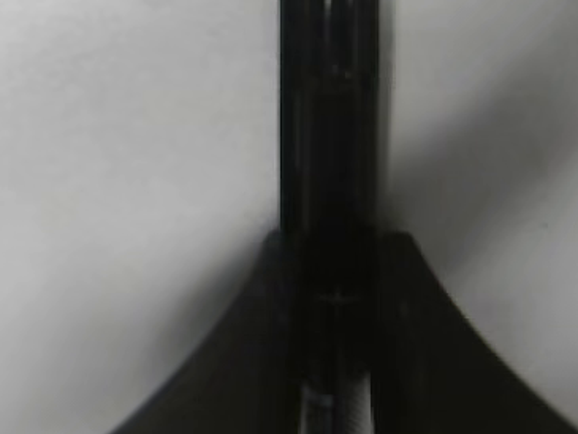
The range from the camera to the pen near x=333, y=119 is 4.0 inches.
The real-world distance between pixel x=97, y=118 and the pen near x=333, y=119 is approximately 1.2 inches.
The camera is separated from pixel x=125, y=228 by 4.3 inches.
